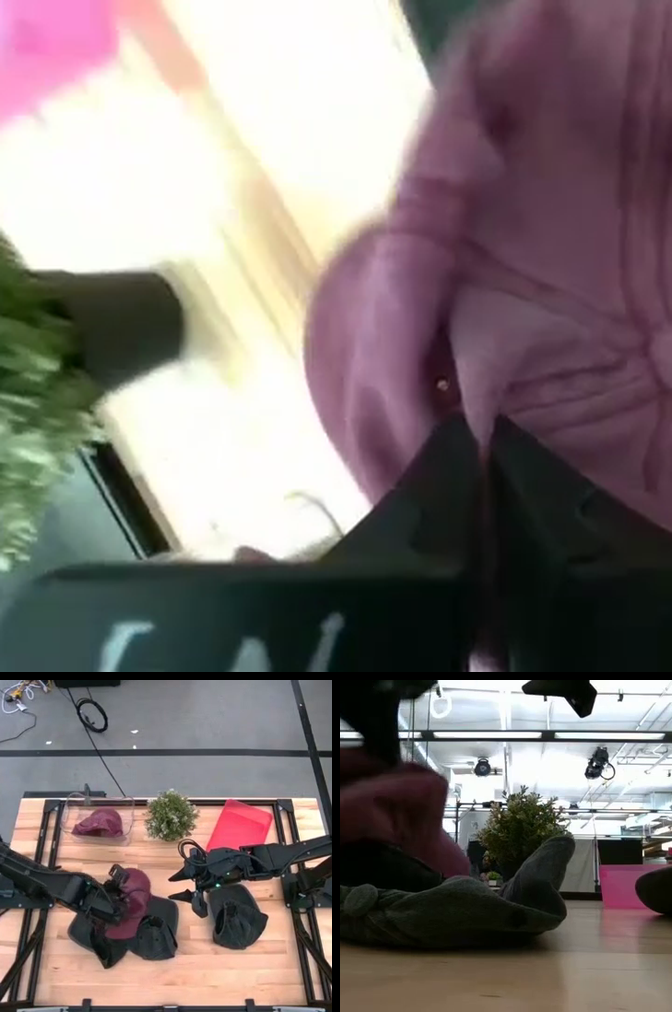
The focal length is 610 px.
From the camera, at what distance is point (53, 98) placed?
44.1 cm

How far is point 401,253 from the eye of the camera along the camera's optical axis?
0.359 ft

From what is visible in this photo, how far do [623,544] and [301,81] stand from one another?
0.294m

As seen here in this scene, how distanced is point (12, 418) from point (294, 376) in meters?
0.140

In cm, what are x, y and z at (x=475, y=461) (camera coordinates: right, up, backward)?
(2.0, -1.8, -8.3)

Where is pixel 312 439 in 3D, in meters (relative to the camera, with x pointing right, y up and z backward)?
(-0.013, -0.061, -0.362)

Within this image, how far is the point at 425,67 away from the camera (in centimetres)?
26.4

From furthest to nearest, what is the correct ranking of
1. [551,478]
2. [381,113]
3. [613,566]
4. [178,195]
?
[178,195] → [381,113] → [551,478] → [613,566]

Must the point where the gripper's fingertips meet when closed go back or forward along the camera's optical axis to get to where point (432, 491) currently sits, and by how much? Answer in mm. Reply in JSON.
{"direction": "back", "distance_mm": 33}

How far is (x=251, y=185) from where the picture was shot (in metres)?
0.345

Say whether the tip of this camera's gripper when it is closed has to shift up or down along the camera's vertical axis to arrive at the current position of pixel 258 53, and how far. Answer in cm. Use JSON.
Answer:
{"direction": "up", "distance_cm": 16.6}

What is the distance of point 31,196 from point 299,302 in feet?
0.876

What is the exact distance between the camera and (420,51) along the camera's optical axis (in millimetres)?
262

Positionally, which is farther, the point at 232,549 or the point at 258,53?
the point at 232,549

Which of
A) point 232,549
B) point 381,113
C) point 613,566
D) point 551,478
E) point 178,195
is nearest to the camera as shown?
point 613,566

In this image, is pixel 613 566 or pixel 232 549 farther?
pixel 232 549

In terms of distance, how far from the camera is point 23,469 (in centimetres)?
28.6

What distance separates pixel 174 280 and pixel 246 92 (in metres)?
0.133

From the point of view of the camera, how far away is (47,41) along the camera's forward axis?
1.167 ft

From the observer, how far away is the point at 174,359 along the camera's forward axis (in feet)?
1.379

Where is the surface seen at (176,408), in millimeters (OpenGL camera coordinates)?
(-109, -50, -440)

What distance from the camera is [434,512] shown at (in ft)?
0.224

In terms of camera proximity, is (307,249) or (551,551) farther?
(307,249)

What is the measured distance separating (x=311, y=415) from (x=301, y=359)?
0.111 ft

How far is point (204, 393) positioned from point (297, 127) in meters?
0.188

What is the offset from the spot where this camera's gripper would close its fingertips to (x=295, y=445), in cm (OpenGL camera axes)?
(-4.9, -4.6, -26.6)

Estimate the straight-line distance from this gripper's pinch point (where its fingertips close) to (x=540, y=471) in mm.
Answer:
29
